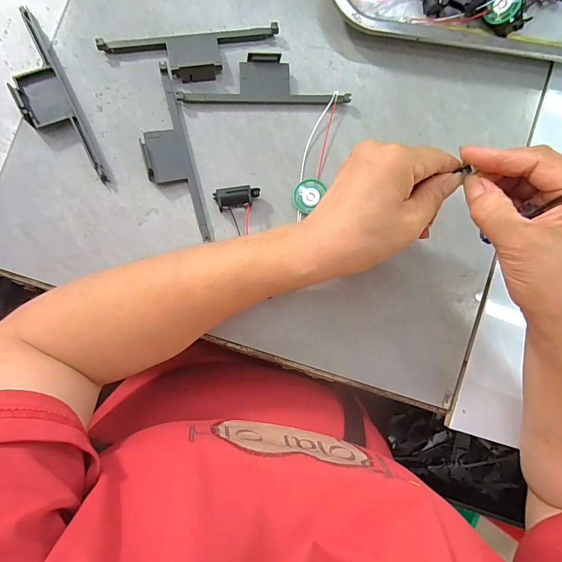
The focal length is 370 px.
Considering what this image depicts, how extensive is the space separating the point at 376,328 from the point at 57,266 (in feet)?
0.84

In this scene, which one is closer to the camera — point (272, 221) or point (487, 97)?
point (272, 221)

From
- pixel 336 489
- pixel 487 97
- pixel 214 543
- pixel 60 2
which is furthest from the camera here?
pixel 487 97

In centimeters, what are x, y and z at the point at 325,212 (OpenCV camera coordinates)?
(2.8, -4.2, 22.7)

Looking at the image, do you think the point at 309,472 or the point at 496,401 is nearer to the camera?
the point at 309,472

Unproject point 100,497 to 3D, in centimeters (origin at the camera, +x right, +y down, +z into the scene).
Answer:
(-8.4, 10.1, 17.0)

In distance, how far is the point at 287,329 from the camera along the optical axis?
0.987 ft

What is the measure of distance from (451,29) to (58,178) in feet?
1.14

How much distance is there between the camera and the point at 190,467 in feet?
0.63

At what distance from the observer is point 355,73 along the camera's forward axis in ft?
1.02

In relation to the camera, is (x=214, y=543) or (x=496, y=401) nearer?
(x=214, y=543)

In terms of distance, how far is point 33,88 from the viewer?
0.893ft

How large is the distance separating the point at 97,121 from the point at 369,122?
222 mm

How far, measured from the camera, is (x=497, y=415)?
1.049 feet

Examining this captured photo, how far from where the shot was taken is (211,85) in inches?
11.63

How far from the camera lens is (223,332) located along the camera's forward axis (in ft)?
0.97

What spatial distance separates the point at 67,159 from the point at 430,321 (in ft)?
1.06

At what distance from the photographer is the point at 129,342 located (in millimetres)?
224

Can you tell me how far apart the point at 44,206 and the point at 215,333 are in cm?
16.2

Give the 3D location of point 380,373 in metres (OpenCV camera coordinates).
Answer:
(0.085, 0.079, 0.312)

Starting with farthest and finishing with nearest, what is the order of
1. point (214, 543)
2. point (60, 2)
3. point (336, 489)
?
point (60, 2) → point (336, 489) → point (214, 543)

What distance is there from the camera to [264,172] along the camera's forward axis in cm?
30.1

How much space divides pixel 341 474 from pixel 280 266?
130mm
